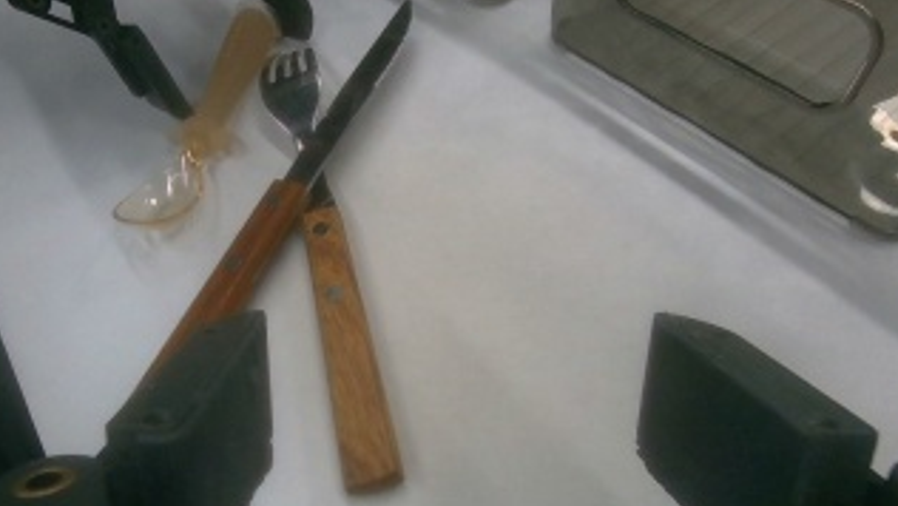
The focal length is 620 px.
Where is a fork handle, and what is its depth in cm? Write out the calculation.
Position in the image: (368, 453)
Edges: (326, 350), (371, 341)
Size in pixels = √((371 − 326)² + (350 − 341)²) = 46 px
Real size ≈ 1.3 cm
Depth = focal length × real size ÷ size in pixels = 620 × 1.3 ÷ 46 = 17.5 cm
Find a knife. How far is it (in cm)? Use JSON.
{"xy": [225, 291], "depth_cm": 19.5}
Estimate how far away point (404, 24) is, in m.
0.252
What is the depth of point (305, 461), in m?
0.177
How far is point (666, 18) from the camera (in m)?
0.201
